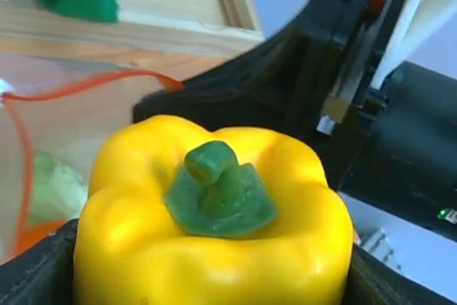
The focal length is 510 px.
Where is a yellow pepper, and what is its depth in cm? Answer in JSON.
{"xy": [213, 261], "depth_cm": 9.8}
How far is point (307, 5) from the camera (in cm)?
16.1
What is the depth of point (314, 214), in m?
0.110
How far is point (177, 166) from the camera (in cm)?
11.9
